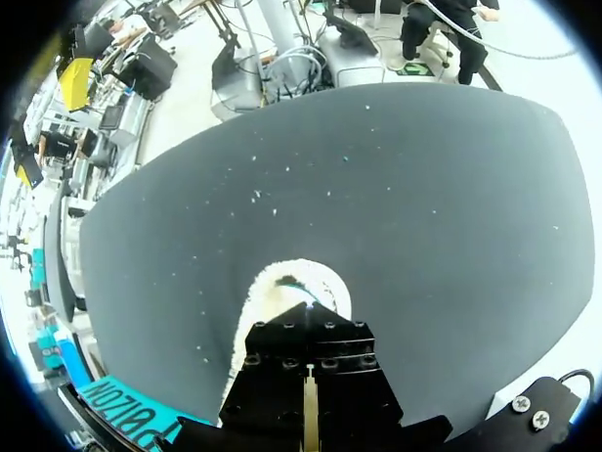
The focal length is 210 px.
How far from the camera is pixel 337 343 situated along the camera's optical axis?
0.233 feet

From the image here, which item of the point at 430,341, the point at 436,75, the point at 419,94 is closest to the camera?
the point at 430,341

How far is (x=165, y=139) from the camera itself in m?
1.200

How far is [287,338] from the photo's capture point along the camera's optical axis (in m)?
0.073

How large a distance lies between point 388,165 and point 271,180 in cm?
10.7

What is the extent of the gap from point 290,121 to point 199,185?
0.117 m

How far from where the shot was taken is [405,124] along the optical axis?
0.546 feet

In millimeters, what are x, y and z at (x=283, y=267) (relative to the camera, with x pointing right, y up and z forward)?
(-11, -26, 127)

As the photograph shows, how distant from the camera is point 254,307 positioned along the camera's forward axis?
125 mm

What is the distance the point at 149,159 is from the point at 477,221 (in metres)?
1.793

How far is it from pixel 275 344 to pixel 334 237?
0.372ft

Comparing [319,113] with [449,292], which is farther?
[319,113]

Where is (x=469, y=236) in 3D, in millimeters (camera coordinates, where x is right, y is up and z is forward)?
(155, -8, 144)

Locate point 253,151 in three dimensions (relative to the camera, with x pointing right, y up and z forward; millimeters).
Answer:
(-48, 75, 194)

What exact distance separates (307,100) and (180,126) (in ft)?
4.743

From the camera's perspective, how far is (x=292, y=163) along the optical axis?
0.184 metres

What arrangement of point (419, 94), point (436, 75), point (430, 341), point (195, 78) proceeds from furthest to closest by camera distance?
point (195, 78) > point (436, 75) > point (419, 94) > point (430, 341)

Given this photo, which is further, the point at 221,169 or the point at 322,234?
the point at 221,169

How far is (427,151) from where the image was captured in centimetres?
16.0

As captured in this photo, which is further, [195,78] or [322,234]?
[195,78]

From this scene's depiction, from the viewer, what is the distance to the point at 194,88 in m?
1.216

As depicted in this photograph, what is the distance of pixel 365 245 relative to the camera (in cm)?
16.4

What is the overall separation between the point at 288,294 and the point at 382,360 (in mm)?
115
